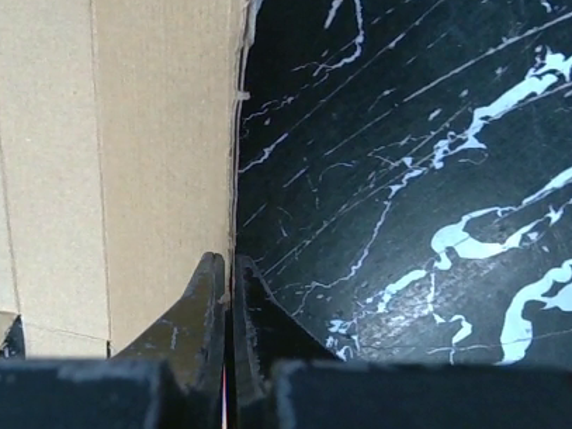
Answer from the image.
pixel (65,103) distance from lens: 204 mm.
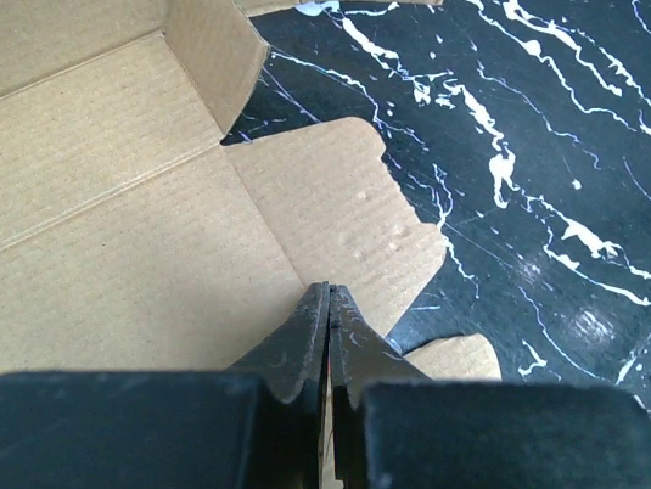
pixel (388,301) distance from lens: 157 mm.
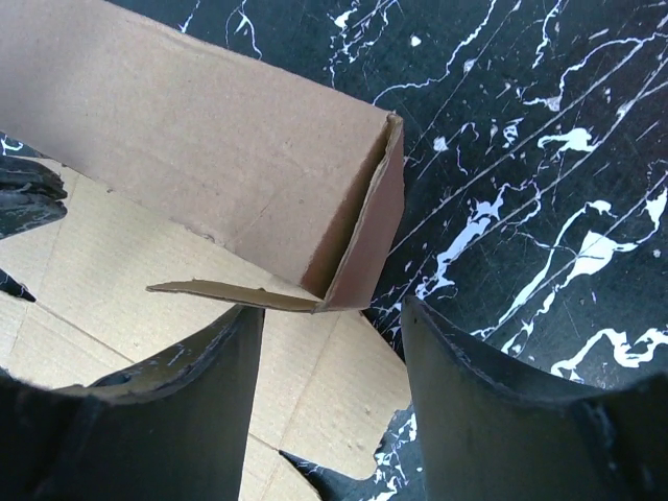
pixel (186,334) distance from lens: 219 mm.
